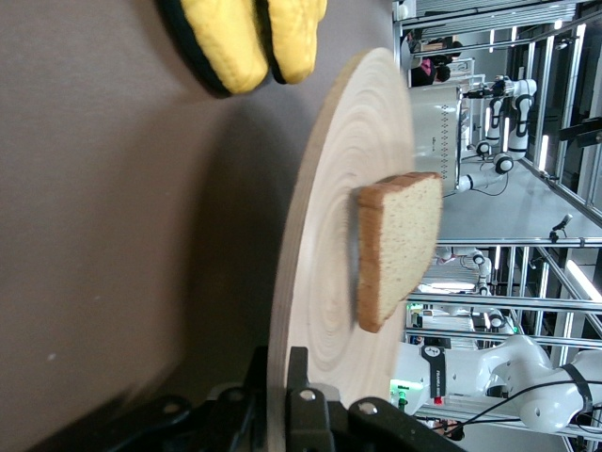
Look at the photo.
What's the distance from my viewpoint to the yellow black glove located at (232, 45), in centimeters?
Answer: Around 15.2 cm.
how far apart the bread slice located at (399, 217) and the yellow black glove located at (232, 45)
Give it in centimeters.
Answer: Estimated: 15.0 cm.
